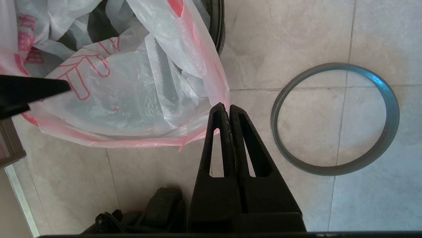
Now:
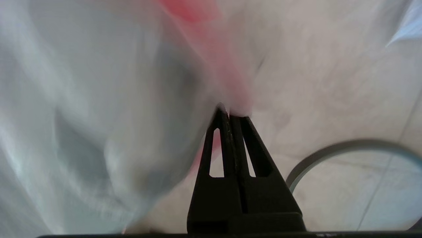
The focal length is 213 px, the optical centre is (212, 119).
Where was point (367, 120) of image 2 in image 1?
[321, 48]
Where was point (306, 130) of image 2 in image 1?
[278, 65]
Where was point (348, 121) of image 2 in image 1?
[307, 52]
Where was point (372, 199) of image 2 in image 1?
[342, 117]
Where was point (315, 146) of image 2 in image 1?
[287, 77]
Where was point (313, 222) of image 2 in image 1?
[301, 150]
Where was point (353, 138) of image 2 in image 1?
[315, 65]
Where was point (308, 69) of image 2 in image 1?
[270, 16]
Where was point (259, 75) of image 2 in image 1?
[236, 27]
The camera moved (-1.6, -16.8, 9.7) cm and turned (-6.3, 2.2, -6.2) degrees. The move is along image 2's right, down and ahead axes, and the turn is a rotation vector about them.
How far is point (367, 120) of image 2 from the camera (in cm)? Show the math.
Match in image 1: (321, 48)
Lens distortion: small
Without the rotation = (321, 48) rotated by (6.3, -2.2, 6.2) degrees = (323, 35)
Parallax in y = 35 - 120 = -85 px
Pixels from centre = 35 - 119 = -84 px
Depth = (focal length · move down - pixels from centre · move ahead) / parallax = (213 · (-16.8) - (-84) · 9.7) / (-85) = (-3578.4 - (-814.8)) / (-85) = -2763.6 / (-85) = 32.5 cm
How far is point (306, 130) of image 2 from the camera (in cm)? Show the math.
Match in image 1: (278, 65)
Lens distortion: small
Without the rotation = (278, 65) rotated by (6.3, -2.2, 6.2) degrees = (278, 47)
Parallax in y = 47 - 130 = -83 px
Pixels from centre = 47 - 119 = -72 px
Depth = (focal length · move down - pixels from centre · move ahead) / parallax = (213 · (-16.8) - (-72) · 9.7) / (-83) = (-3578.4 - (-698.4)) / (-83) = -2880 / (-83) = 34.7 cm
